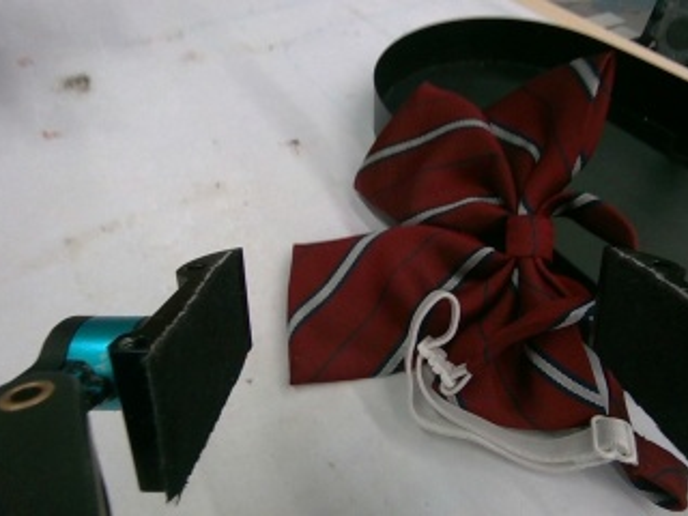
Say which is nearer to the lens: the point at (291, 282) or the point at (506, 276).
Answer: The point at (506, 276)
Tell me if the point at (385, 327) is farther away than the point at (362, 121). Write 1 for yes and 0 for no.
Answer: 0
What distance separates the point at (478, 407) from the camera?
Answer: 155 mm
